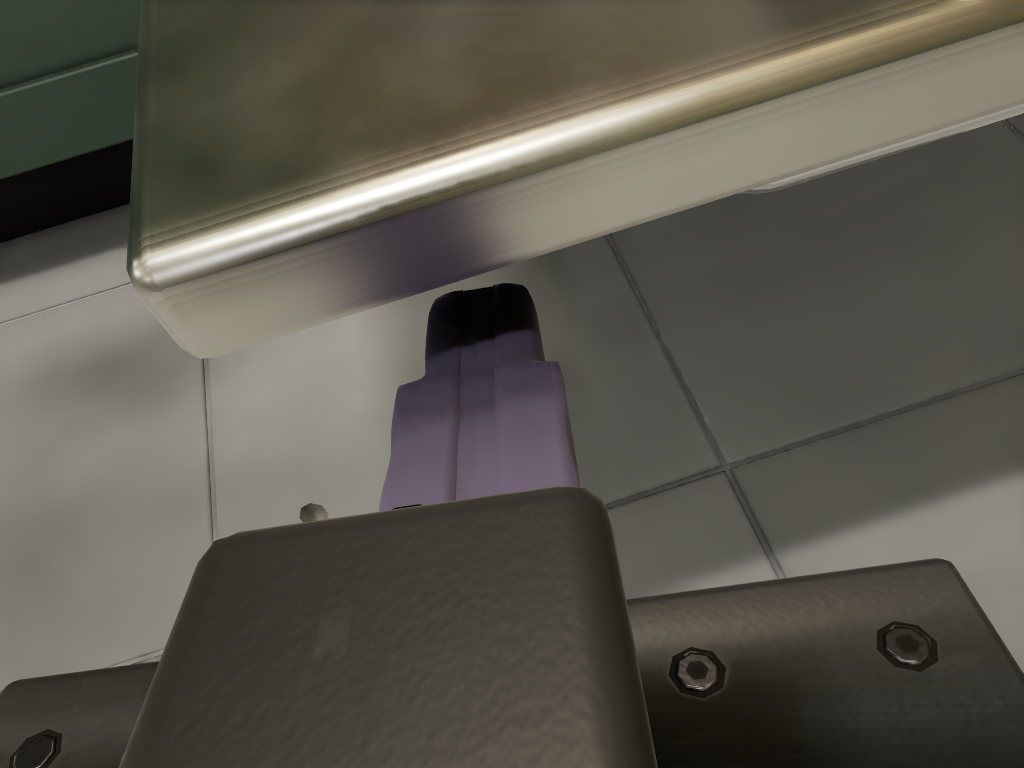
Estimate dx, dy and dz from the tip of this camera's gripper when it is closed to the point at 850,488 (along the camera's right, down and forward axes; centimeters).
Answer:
(19.2, 6.6, 26.3)

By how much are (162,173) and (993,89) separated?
0.125 metres

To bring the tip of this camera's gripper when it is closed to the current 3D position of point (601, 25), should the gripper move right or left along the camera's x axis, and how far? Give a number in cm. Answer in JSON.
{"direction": "right", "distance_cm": 1.8}

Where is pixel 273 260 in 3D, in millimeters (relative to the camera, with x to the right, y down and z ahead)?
(-32, -17, 104)

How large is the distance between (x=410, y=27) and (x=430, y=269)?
0.043 m

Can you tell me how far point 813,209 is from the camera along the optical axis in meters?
0.535

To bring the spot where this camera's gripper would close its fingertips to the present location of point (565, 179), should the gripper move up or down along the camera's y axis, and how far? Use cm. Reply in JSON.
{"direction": "up", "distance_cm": 2.0}

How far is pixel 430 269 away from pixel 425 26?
43 millimetres

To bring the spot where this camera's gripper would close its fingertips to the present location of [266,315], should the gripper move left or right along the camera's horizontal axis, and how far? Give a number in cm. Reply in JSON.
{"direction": "left", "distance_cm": 3.1}

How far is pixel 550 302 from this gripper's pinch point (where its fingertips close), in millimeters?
371

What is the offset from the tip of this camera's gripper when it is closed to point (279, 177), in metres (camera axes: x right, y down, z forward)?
(-0.028, -0.021, -0.051)

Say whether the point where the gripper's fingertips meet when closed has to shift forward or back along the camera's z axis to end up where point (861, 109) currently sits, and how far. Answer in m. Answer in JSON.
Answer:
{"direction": "back", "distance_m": 0.047}

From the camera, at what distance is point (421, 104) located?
0.365 feet

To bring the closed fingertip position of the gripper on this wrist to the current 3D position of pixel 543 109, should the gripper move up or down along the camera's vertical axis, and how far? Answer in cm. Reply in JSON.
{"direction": "up", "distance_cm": 3.0}

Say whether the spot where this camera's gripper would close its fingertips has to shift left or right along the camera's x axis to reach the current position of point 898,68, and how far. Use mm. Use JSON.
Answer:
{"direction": "right", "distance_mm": 59}

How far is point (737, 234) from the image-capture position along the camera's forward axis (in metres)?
0.533

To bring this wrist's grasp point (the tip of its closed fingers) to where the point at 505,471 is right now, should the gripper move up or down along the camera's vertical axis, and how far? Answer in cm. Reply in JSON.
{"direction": "down", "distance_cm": 2.0}

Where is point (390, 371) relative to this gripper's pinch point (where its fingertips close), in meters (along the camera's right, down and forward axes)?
(-0.077, 0.000, 0.354)

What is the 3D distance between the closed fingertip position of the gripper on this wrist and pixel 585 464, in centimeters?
30.4

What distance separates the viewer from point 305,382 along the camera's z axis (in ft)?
1.698
